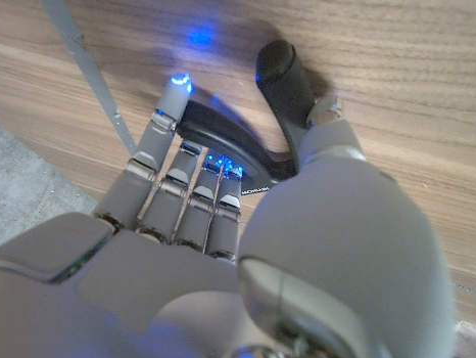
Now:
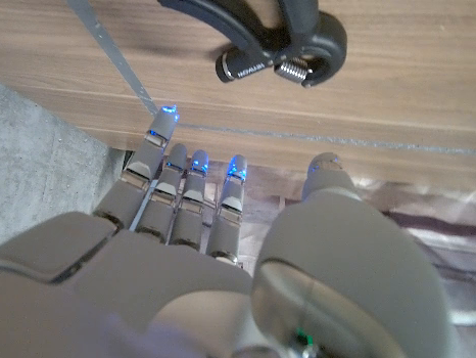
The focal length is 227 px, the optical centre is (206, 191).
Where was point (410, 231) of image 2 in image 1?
hidden
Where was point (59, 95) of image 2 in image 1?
[64, 155]
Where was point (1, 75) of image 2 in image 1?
[14, 128]
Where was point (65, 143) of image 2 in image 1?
[57, 196]
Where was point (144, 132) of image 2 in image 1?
hidden
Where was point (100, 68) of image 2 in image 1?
[110, 144]
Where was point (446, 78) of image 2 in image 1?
[430, 222]
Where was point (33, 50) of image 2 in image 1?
[51, 118]
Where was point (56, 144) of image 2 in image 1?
[47, 196]
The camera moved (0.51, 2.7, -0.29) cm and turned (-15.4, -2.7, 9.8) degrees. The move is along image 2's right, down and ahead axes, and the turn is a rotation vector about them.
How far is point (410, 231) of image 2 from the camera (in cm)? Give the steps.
Match in image 1: hidden, so can't triangulate
Estimated depth: about 57.6 cm
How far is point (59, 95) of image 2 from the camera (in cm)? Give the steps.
Match in image 1: (64, 155)
Lens distortion: small, but non-square pixels can throw off triangulation
Estimated depth: about 35.3 cm
